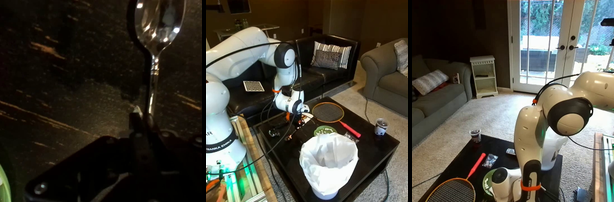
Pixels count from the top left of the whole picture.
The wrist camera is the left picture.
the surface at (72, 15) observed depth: 7.4 inches
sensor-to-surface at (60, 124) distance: 8.4 inches
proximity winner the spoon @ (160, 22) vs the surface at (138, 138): The surface at (138, 138)
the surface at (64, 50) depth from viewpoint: 7.7 inches
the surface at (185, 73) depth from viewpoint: 8.0 inches
